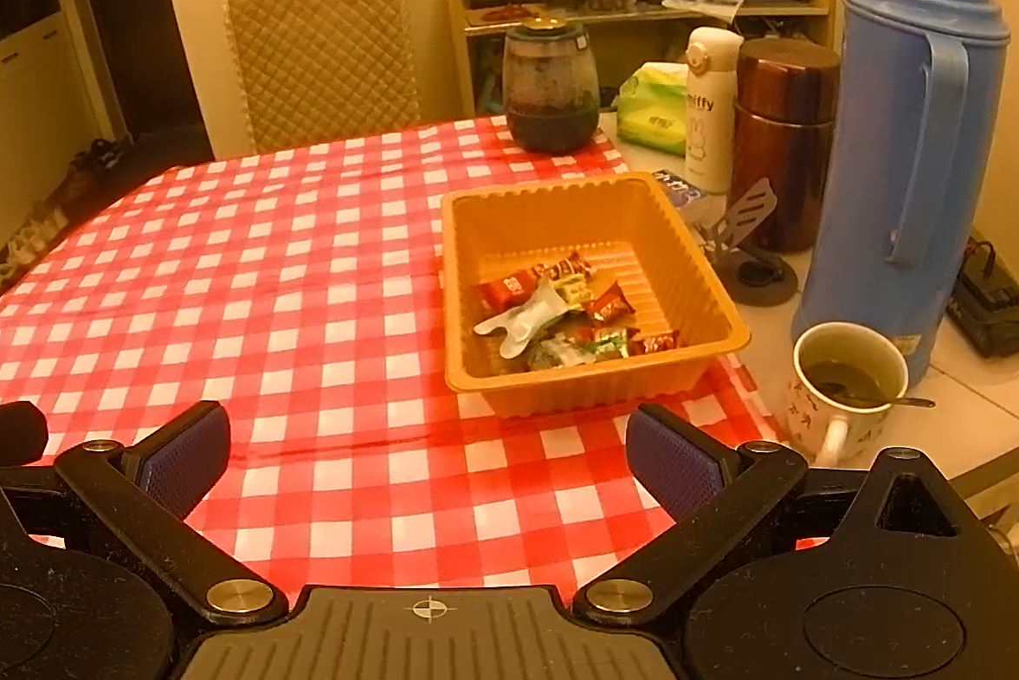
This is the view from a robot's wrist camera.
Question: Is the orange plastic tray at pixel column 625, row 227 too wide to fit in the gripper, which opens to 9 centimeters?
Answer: Yes.

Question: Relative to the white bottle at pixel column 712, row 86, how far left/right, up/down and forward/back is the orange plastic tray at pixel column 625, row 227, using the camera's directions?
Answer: Left 10.6 centimeters / down 15.3 centimeters / forward 0.1 centimeters.

